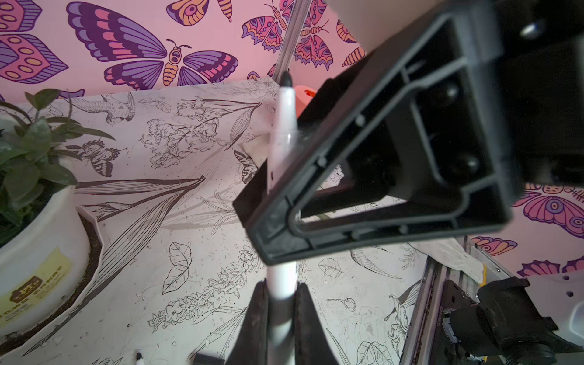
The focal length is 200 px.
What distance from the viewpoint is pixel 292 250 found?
0.068 metres

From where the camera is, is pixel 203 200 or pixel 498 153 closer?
pixel 498 153

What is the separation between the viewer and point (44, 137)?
13.6 centimetres

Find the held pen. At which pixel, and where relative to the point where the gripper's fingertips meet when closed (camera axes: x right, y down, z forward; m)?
(284, 107), offset (0.002, -0.076, -0.016)

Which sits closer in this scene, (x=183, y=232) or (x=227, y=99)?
(x=183, y=232)

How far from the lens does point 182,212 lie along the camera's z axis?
338 mm

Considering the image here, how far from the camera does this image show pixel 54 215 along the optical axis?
155 mm

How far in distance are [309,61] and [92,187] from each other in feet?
2.214

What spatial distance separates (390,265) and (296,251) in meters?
0.443

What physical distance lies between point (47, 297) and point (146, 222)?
0.122 metres

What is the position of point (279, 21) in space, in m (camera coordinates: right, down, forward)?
(-0.002, -0.464, 0.650)

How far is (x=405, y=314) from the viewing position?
14.45 inches

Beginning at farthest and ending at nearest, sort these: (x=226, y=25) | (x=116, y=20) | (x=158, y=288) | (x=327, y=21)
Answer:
(x=327, y=21) > (x=226, y=25) > (x=116, y=20) > (x=158, y=288)

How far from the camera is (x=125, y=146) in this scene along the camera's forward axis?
1.234ft

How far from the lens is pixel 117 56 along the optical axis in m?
0.421

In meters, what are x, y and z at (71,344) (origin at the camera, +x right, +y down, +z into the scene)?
(-0.215, 0.161, 0.211)

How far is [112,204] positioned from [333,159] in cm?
36.5

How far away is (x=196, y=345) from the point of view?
0.803 feet
